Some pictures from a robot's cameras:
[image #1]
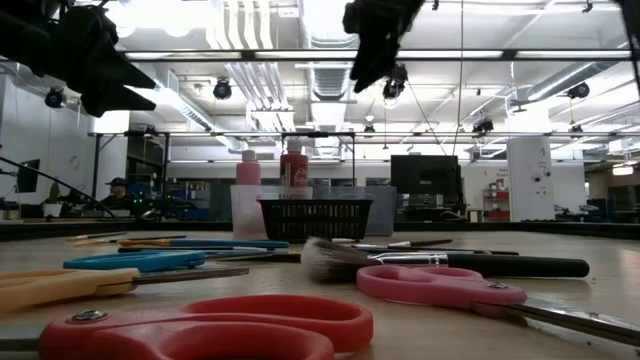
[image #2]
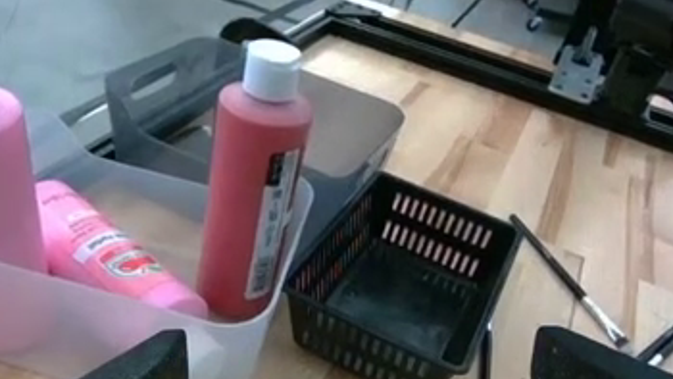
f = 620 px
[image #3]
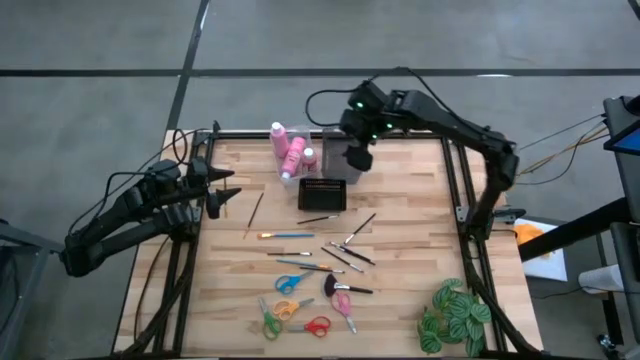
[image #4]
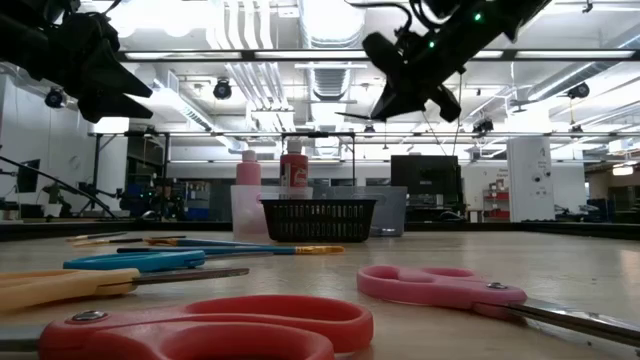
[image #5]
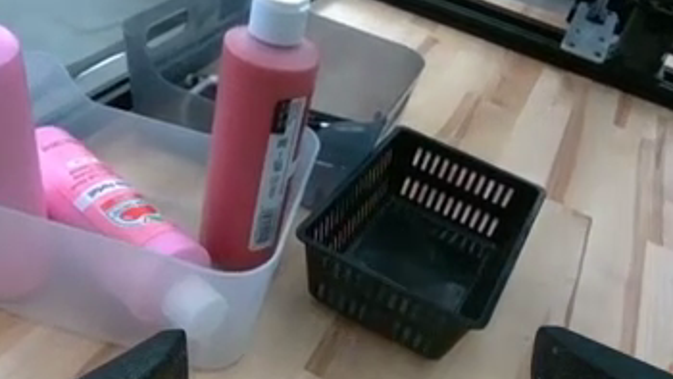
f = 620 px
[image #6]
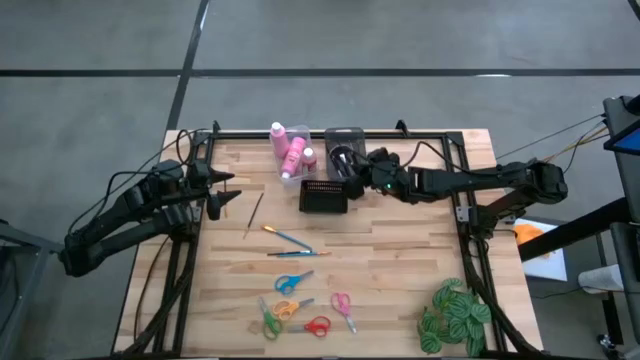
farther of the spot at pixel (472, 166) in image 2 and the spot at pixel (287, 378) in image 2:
spot at pixel (472, 166) in image 2
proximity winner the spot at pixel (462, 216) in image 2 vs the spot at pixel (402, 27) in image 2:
spot at pixel (462, 216) in image 2
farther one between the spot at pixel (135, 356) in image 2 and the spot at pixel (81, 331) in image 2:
spot at pixel (81, 331) in image 2
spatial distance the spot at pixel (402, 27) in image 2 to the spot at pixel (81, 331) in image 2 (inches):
26.0
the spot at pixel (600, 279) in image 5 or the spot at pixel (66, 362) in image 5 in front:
spot at pixel (66, 362) in image 5
